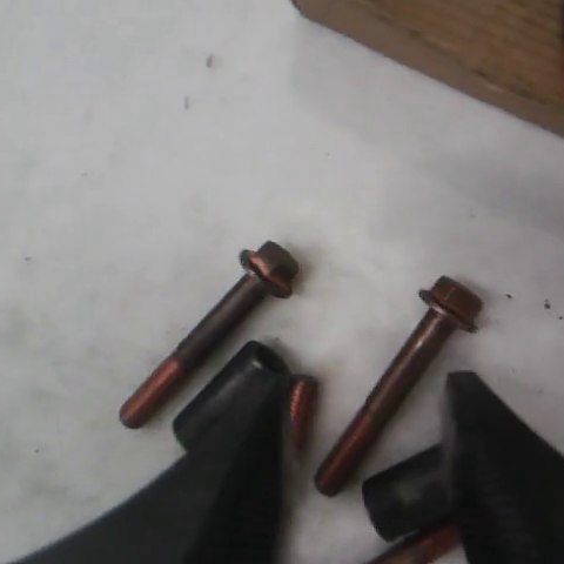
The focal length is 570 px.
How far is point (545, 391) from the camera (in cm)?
17.2
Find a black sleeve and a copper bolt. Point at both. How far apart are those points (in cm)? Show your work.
Black sleeve: pixel (410, 498), depth ~ 16.0 cm
Copper bolt: pixel (396, 383), depth ~ 17.0 cm
Offset across the image ~ 3.0 cm
Depth offset = 17.0 - 16.0 = 1.0 cm
Distance = sqrt(offset across the image**2 + depth offset**2) = sqrt(3.0**2 + 1.0**2) = 3.2 cm
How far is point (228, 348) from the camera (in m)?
0.19
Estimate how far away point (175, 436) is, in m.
0.17
